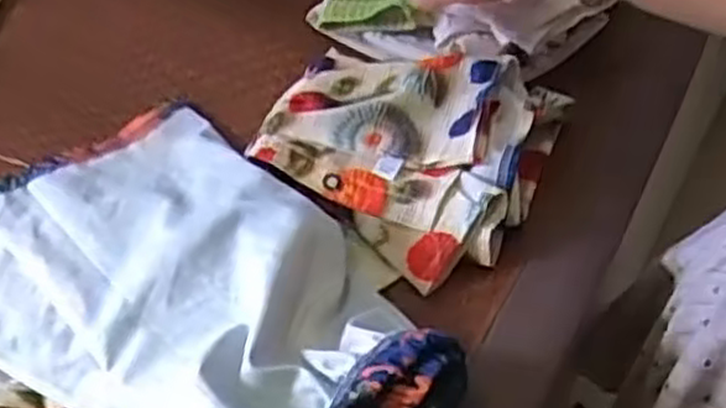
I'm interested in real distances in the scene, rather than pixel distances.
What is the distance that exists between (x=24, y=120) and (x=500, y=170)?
0.379m

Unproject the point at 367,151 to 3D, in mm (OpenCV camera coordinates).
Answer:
(4, -35, 568)

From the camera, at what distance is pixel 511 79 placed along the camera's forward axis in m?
0.598

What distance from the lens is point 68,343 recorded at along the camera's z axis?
493mm

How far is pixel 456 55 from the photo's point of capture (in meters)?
0.609

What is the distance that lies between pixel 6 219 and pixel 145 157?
0.322ft

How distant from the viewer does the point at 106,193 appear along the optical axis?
1.883 ft

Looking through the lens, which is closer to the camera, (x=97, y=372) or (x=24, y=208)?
(x=97, y=372)

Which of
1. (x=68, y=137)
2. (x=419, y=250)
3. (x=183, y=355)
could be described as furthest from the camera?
(x=68, y=137)

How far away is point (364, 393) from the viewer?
0.390 meters

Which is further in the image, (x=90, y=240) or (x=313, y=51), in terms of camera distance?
(x=313, y=51)

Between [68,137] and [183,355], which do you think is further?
[68,137]

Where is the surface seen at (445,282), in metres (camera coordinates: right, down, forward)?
(0.051, 0.048, 0.520)

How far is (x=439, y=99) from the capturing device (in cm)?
58.5

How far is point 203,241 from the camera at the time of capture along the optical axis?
1.648 ft

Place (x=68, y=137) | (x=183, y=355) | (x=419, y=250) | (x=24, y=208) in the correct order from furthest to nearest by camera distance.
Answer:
1. (x=68, y=137)
2. (x=24, y=208)
3. (x=419, y=250)
4. (x=183, y=355)

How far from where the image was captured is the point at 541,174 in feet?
1.899

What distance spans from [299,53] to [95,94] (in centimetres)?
16.3

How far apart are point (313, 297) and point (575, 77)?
1.024ft

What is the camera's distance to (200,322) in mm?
477

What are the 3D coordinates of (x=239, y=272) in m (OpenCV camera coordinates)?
(-0.070, 0.039, 0.492)

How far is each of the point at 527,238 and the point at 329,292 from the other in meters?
0.139

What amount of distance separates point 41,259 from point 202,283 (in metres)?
0.115
